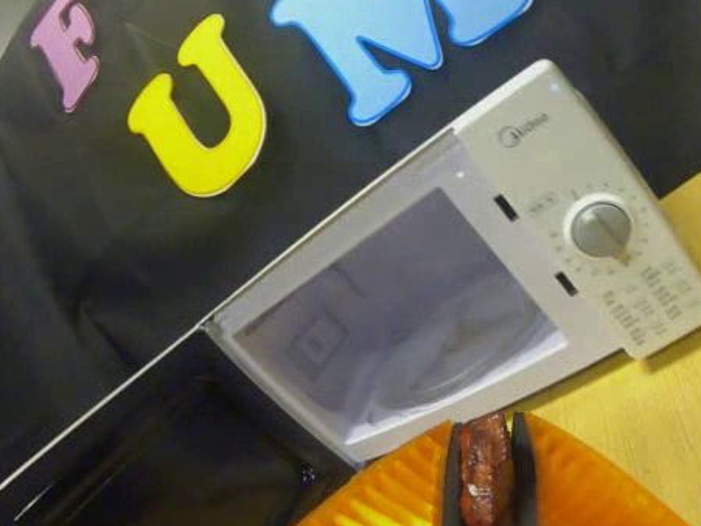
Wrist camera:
Estimate how far from the lens the orange plate located at (389, 518) is. In millimeters, please. No need to be exact. Answer in JSON.
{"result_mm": 92}
From the camera's point of view, is point (672, 430) or point (641, 266) farther away? Answer in JSON.
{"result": "point (641, 266)"}
Distance between the white microwave located at (568, 168) and the orange plate located at (389, 518) please
In millimeters, please. No need to be exact. Answer in JSON.
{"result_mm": 249}
which is deeper point (123, 330) or the white microwave located at (568, 168)
Answer in JSON.
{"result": "point (123, 330)"}
Along the viewing direction, how far away is point (485, 5) in millimeters? No need to be exact. Answer in JSON.
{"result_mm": 618}
